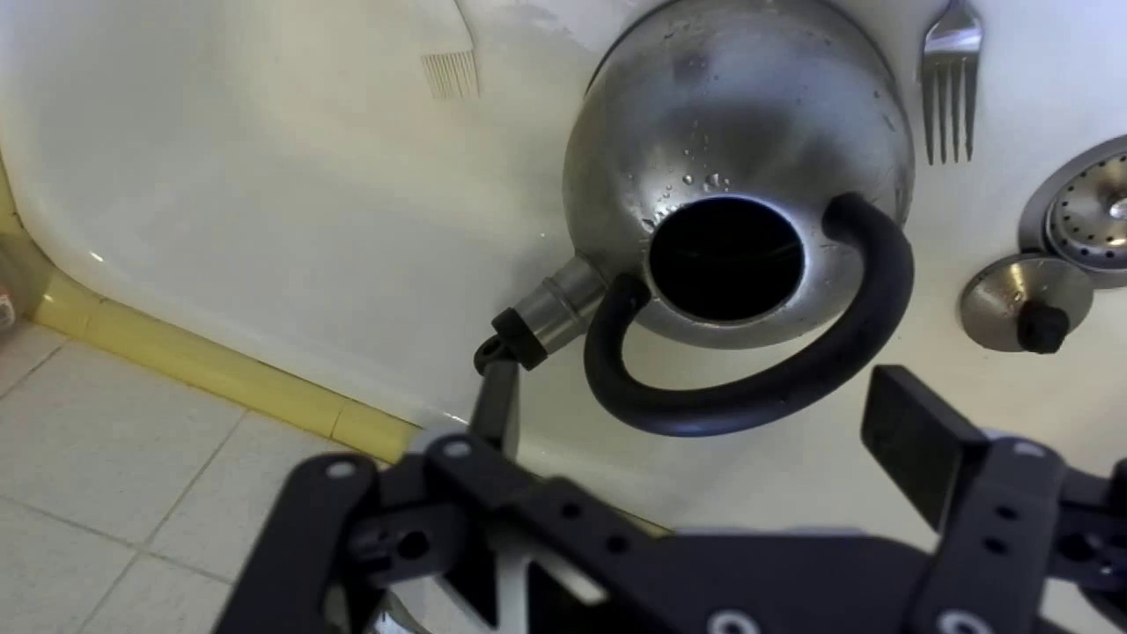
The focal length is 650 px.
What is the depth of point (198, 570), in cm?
32.4
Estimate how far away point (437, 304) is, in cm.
43.3
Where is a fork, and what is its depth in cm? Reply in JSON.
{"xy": [954, 88], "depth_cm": 34.9}
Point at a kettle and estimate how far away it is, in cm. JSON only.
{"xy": [748, 115], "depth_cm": 28.6}
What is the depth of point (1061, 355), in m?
0.445
